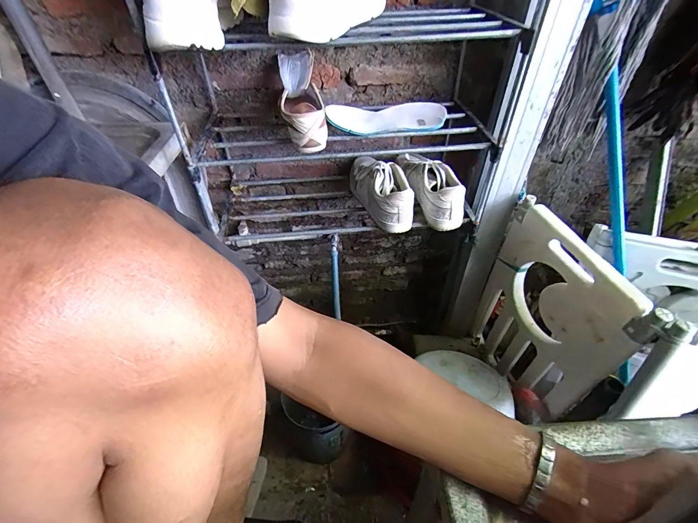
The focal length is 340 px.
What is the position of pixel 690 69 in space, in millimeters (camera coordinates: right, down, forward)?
(728, -409, 718)

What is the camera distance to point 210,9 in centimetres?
44.3

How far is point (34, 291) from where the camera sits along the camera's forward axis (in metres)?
0.102

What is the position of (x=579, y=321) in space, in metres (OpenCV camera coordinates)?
(0.476, 0.124, 0.693)

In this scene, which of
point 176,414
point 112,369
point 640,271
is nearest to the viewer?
point 112,369

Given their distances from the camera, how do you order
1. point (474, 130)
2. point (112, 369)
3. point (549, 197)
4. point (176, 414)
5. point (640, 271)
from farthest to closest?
1. point (549, 197)
2. point (640, 271)
3. point (474, 130)
4. point (176, 414)
5. point (112, 369)

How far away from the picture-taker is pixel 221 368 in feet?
0.493

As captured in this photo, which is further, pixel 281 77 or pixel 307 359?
pixel 281 77

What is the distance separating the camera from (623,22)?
60.6 cm

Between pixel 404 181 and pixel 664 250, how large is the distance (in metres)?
0.577

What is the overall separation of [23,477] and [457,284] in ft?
3.585

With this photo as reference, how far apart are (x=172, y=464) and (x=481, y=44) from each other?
828 millimetres

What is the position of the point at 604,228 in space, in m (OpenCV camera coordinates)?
(0.591, -0.075, 0.776)

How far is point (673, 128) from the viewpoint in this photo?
0.855 metres

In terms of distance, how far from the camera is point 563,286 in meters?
0.728

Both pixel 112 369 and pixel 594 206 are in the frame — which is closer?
pixel 112 369

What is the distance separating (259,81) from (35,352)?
78.3cm

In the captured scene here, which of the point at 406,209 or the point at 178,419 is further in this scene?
the point at 406,209

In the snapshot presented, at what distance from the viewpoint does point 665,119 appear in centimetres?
82.9

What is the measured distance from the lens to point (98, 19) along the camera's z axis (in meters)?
0.654

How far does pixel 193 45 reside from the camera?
429mm

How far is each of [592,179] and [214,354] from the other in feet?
3.671

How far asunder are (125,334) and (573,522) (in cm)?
32.8
